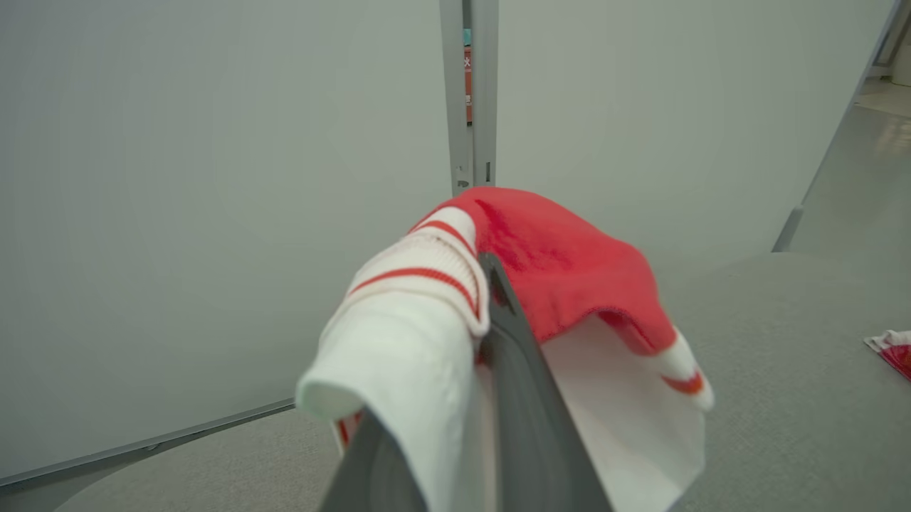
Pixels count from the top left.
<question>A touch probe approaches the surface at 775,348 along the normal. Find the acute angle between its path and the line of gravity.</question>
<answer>roughly 0°</answer>
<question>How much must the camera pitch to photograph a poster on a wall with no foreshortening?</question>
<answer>roughly 30°</answer>
